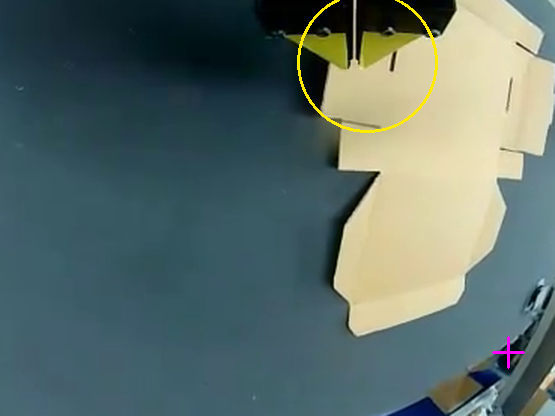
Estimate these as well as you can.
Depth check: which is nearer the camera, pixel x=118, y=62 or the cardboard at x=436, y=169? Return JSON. {"answer": "pixel x=118, y=62"}
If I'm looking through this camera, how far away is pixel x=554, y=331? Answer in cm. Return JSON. {"answer_cm": 125.8}
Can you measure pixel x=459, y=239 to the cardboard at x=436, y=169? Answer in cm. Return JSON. {"answer_cm": 11.3}
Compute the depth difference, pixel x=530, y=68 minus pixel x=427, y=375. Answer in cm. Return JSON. {"answer_cm": -15.3}
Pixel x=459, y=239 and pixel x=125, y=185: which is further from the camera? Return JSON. {"answer": "pixel x=459, y=239"}
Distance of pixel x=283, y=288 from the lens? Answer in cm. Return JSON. {"answer_cm": 26.8}
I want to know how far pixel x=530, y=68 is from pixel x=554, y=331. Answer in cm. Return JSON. {"answer_cm": 188.4}
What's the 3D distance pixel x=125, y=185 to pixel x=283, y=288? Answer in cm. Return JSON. {"answer_cm": 15.3}
